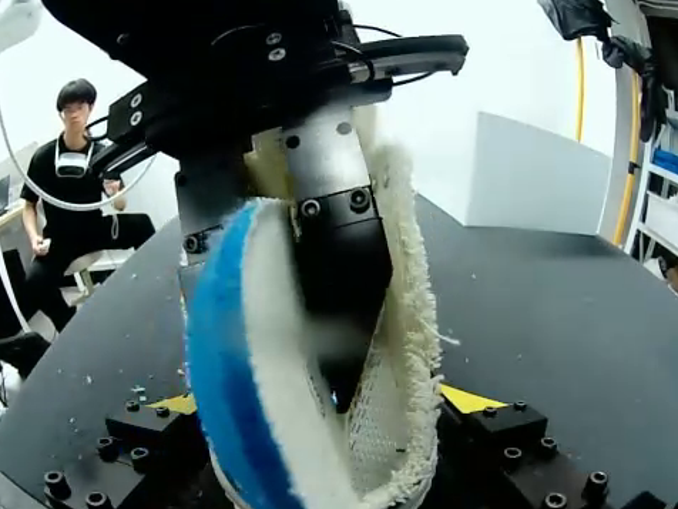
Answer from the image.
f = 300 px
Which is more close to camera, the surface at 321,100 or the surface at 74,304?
The surface at 321,100.
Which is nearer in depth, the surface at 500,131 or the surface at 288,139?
The surface at 288,139.
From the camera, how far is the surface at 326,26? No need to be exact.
71 mm.
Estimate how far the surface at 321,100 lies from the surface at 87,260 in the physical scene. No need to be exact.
1694 mm.
